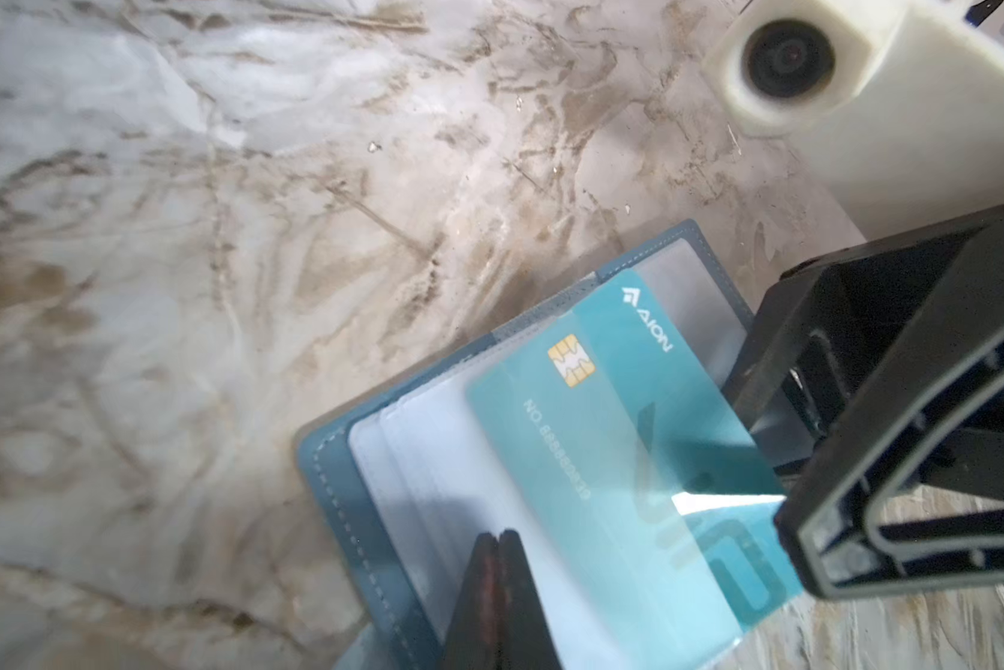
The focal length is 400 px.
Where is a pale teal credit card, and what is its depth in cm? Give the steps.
Pixel: (618, 436)
Opposite edges: (553, 542), (737, 419)
Span in pixels = sqrt((737 - 553)^2 + (542 - 419)^2) = 221 px
Physical span ≈ 5.4 cm
Depth = focal length * physical span / span in pixels = 400 * 5.4 / 221 = 9.8 cm
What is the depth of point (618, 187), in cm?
17.0
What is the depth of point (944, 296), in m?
0.08
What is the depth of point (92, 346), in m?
0.08
